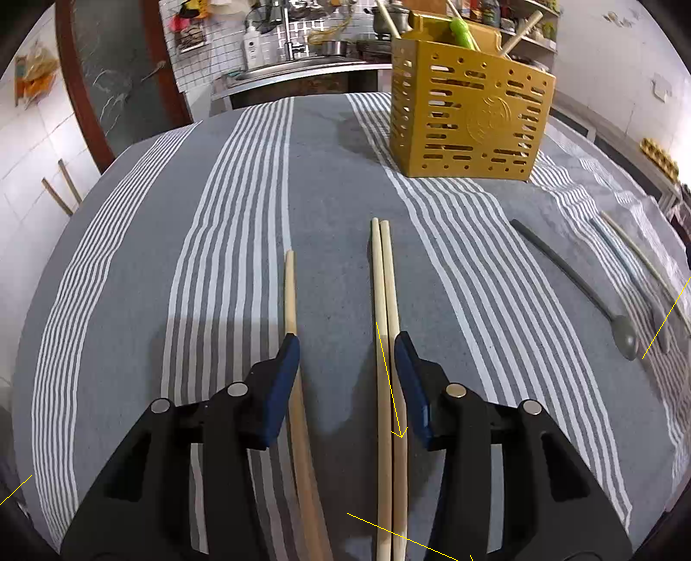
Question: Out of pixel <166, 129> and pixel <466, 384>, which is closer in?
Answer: pixel <466, 384>

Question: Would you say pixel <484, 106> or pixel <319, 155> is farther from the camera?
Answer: pixel <319, 155>

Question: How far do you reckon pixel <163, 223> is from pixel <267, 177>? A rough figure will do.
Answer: 4 inches

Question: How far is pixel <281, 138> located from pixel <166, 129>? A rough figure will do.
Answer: 52 inches

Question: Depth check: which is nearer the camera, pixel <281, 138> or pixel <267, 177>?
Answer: pixel <267, 177>

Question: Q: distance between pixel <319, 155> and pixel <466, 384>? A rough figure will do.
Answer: 10 inches

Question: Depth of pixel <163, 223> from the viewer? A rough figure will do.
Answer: 8 inches

